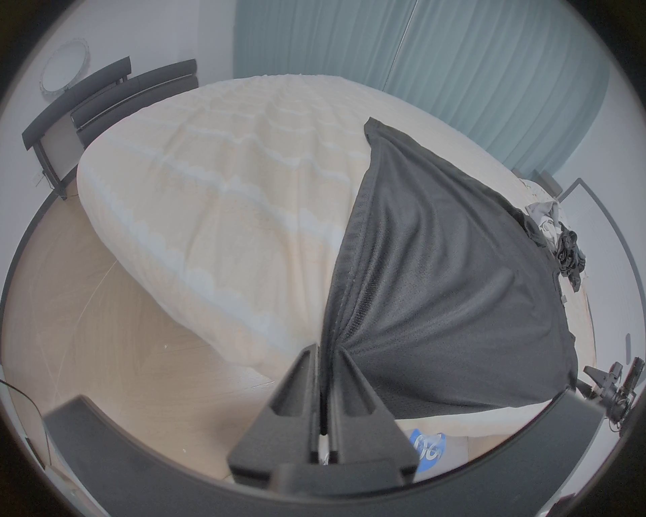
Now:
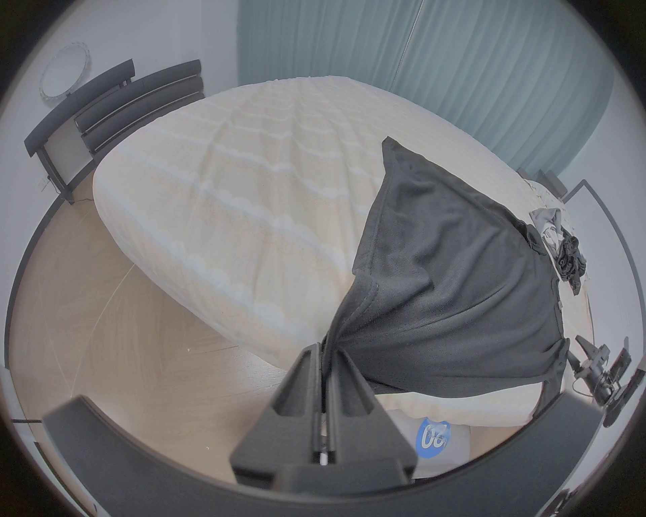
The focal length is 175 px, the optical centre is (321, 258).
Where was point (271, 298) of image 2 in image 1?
[203, 264]
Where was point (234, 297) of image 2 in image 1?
[167, 264]
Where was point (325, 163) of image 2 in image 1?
[295, 136]
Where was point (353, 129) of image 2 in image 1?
[333, 112]
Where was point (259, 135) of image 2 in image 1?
[232, 116]
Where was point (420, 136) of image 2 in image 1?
[408, 125]
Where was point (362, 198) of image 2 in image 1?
[331, 166]
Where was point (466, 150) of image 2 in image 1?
[457, 144]
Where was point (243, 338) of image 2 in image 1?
[180, 317]
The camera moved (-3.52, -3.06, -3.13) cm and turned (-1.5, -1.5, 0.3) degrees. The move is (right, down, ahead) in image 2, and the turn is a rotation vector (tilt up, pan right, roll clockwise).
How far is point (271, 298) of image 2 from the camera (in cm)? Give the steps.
Match in image 1: (203, 264)
Lens distortion: too large to triangulate
Depth ≈ 13.6 cm
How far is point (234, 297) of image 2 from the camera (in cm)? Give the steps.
Match in image 1: (167, 264)
Lens distortion: too large to triangulate
Depth ≈ 13.5 cm
